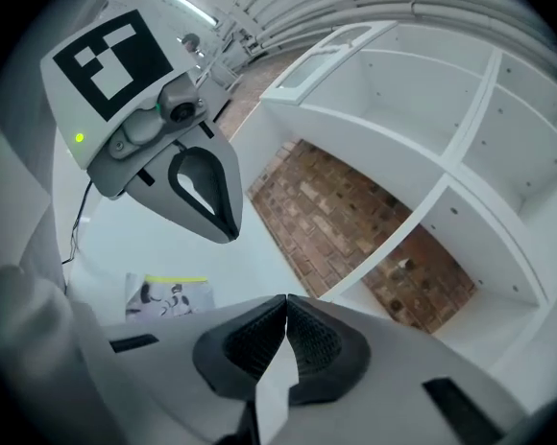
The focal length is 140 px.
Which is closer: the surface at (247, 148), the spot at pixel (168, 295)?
spot at pixel (168, 295)
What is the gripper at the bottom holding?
something thin and white
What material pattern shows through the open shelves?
brick
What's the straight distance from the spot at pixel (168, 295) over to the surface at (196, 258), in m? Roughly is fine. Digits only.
0.14
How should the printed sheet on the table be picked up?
gently by an edge, without creasing it
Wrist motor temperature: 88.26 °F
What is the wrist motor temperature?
88.26 °F
